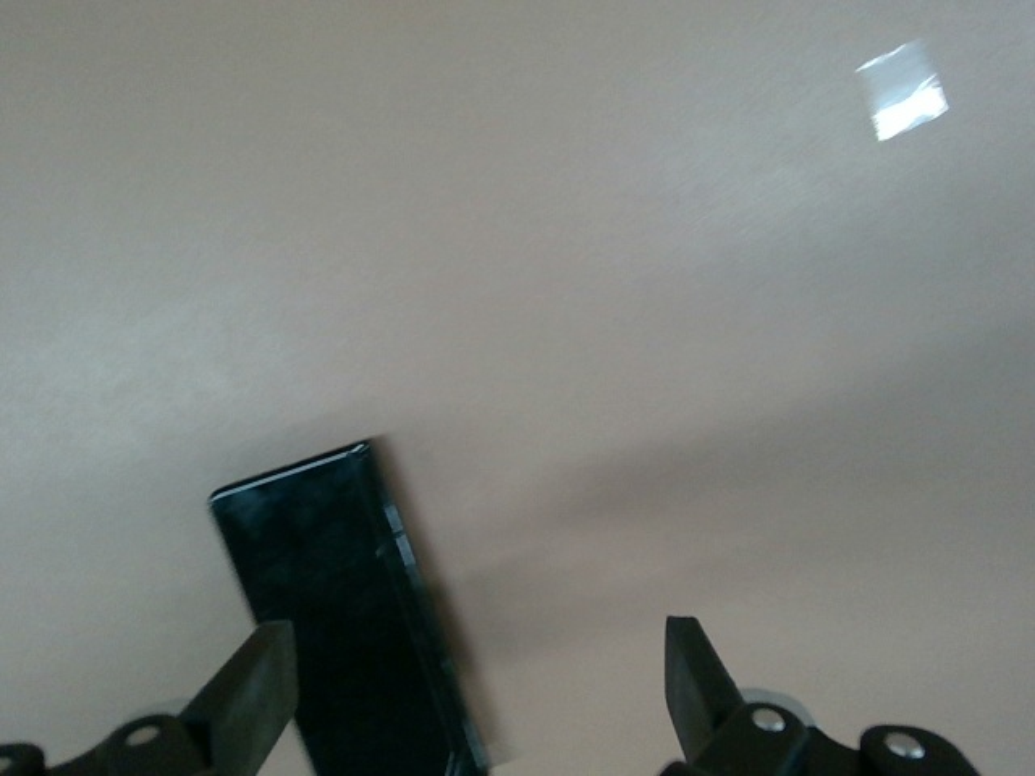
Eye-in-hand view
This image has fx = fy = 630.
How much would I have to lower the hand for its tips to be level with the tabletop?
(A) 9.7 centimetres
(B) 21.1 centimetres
A
